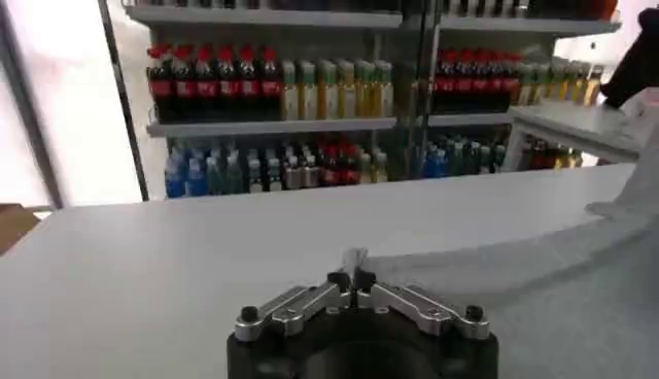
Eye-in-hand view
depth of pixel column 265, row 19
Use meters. About 1.099 m.
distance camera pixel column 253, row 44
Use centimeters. About 141.0 cm.
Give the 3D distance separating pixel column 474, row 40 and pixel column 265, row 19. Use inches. About 41.6 in.
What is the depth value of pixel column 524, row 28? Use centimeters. About 131.7 cm.
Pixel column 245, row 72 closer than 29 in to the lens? No.
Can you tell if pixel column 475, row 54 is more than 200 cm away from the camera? No.
